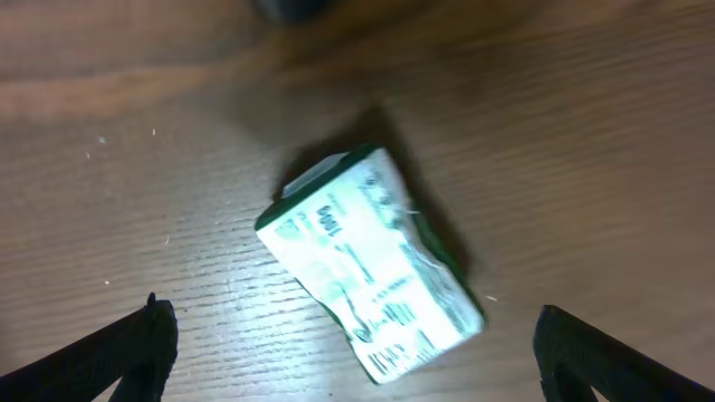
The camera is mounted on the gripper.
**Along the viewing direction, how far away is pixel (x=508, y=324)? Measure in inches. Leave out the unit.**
7.0

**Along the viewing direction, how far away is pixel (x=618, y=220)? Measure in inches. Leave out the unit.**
6.5

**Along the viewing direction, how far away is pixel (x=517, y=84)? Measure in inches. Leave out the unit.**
5.8

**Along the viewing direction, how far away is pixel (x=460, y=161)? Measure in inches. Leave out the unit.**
6.1

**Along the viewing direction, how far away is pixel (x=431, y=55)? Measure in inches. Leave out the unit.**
5.7

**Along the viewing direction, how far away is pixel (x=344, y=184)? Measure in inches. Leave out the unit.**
5.0

